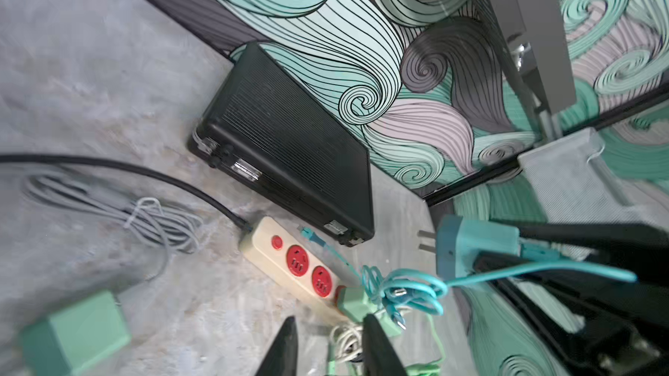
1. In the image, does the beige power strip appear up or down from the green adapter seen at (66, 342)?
up
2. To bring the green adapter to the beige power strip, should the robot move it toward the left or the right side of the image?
right
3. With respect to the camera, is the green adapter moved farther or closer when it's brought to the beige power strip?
farther
